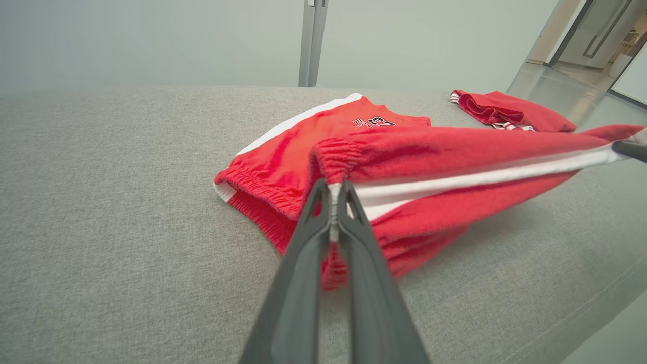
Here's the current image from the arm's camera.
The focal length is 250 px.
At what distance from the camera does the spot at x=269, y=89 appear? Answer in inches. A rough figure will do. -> approximately 17 inches
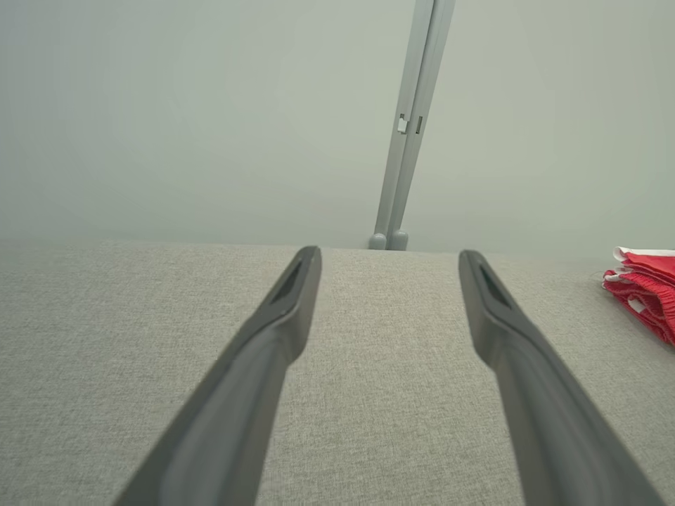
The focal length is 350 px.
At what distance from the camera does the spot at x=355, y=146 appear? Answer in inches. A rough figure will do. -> approximately 26 inches
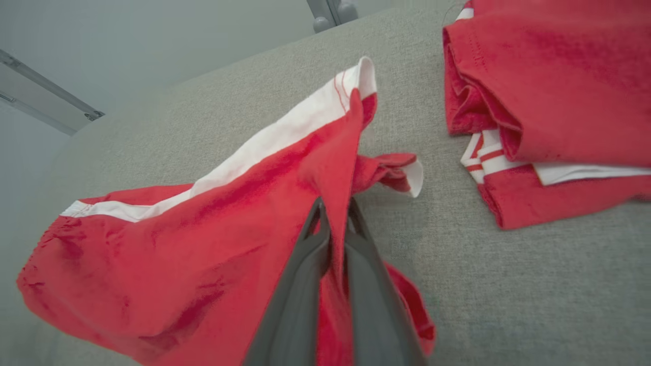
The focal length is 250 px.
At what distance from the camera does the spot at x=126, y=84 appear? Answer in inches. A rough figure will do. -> approximately 31 inches
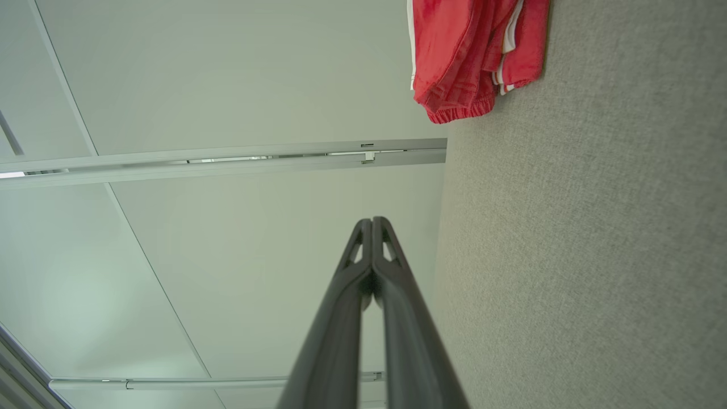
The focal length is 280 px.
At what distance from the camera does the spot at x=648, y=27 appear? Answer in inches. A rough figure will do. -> approximately 4 inches
